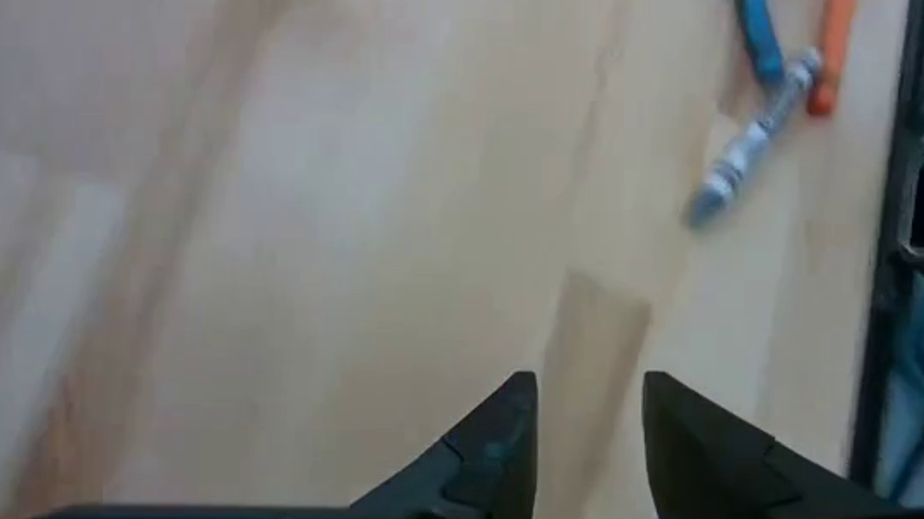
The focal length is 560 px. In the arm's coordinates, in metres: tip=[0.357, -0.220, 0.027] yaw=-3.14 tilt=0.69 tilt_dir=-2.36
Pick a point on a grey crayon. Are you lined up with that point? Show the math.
Grey crayon: at (751, 143)
Going straight down, the gripper lands at: (517, 394)
Gap right in the image ≈ 0.078 m
Gap up in the image ≈ 0.079 m
Image right, in the arm's axes = (cos(yaw), sin(yaw)) = (cos(-3.14), sin(-3.14)) = (-1.000, -0.002)
Image up, in the arm's axes = (-sin(yaw), cos(yaw)) = (0.002, -1.000)
Move = gap right × image right + gap up × image up = 0.078 × (-1.000, -0.002) + 0.079 × (0.002, -1.000) = (-0.078, -0.079) m
Goal = tip + move = (0.357, -0.220) + (-0.078, -0.079) = (0.279, -0.299) m
Length of the move = √((-0.078)² + (-0.079)²) = 0.111 m
Lined up (within 0.02 m)? 0.111 ≥ 0.02, so no
